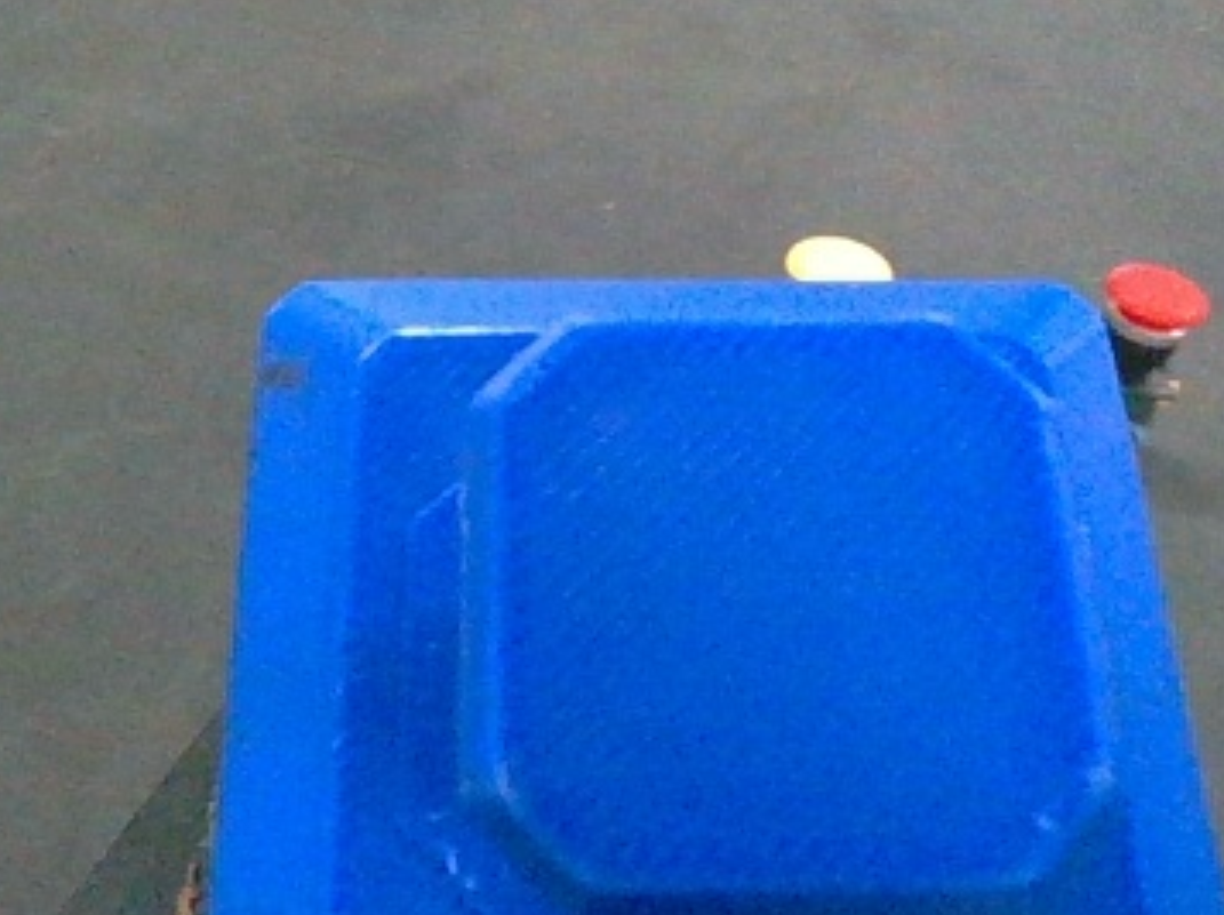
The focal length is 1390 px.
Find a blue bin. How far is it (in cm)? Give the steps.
Position in the image: (714, 813)
Edge pixels: (228, 735), (1188, 735)
Span in pixels = 1188 - 228 = 960 px
Physical span ≈ 4.6 cm
Depth = focal length * physical span / span in pixels = 1390 * 4.6 / 960 = 6.7 cm
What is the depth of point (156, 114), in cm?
74.5
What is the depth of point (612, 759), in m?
0.06
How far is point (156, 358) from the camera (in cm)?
56.6
